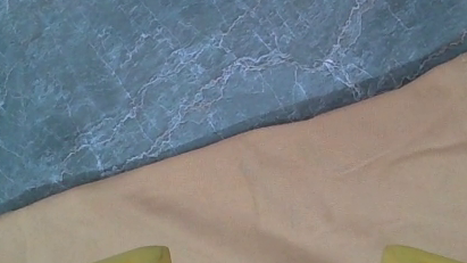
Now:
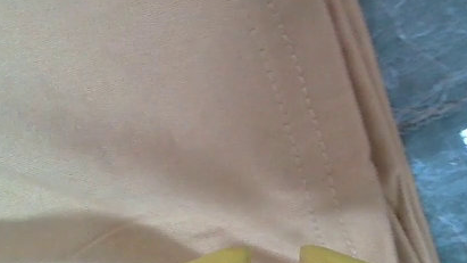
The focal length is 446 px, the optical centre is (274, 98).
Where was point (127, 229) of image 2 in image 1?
out of view
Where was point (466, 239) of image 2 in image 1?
out of view
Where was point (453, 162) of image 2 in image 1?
out of view
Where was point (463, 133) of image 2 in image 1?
out of view
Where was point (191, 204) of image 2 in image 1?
out of view
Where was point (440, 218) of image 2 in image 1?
out of view
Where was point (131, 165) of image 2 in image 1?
out of view
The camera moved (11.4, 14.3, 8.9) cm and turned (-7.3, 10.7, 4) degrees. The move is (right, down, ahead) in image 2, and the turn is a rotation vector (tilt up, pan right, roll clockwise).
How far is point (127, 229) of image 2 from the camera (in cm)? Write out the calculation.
Match in image 1: out of view, so can't triangulate
Depth ≈ 13.0 cm
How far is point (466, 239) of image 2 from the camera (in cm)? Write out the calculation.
Match in image 1: out of view, so can't triangulate
Depth ≈ 12.3 cm
